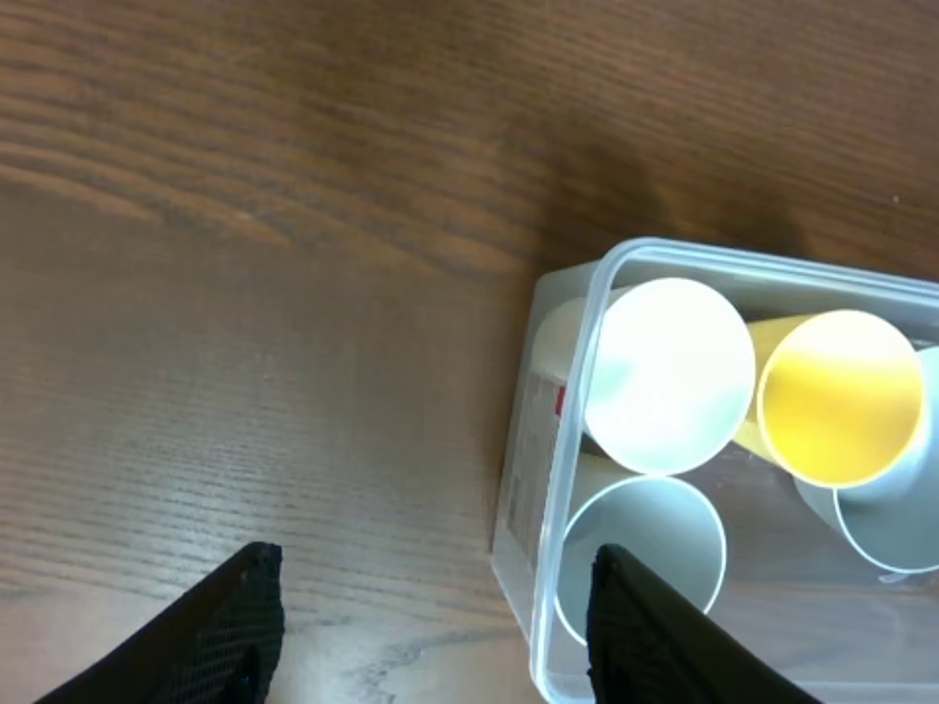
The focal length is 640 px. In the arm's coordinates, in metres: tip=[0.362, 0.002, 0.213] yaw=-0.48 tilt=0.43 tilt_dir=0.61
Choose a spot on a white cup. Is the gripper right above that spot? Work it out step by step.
White cup: pixel (914, 519)
Where the gripper would land: (330, 385)
Error right in the picture ≈ 0.320 m
Error up in the picture ≈ -0.078 m
Picture right, in the arm's axes = (cos(yaw), sin(yaw)) = (cos(-0.48), sin(-0.48)) = (0.887, -0.462)
Picture up, in the arm's axes = (-sin(yaw), cos(yaw)) = (0.462, 0.887)
Move = error right · picture right + error up · picture up = 0.320 · (0.887, -0.462) + (-0.078) · (0.462, 0.887) = (0.248, -0.217) m
New position = tip + move = (0.362, 0.002) + (0.248, -0.217) = (0.610, -0.215) m
Length of the move = √(0.248² + (-0.217)²) = 0.330 m
Lined up (within 0.02 m)? 0.330 ≥ 0.02, so no
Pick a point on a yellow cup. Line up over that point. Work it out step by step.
Yellow cup: pixel (836, 419)
Where the gripper would land: (330, 385)
Error right in the picture ≈ 0.223 m
Error up in the picture ≈ -0.011 m
Picture right, in the arm's axes = (cos(yaw), sin(yaw)) = (cos(-0.48), sin(-0.48)) = (0.887, -0.462)
Picture up, in the arm's axes = (-sin(yaw), cos(yaw)) = (0.462, 0.887)
Move = error right · picture right + error up · picture up = 0.223 · (0.887, -0.462) + (-0.011) · (0.462, 0.887) = (0.193, -0.113) m
New position = tip + move = (0.362, 0.002) + (0.193, -0.113) = (0.555, -0.111) m
Length of the move = √(0.193² + (-0.113)²) = 0.224 m
Lined up before the move (within 0.02 m)? 0.224 ≥ 0.02, so no
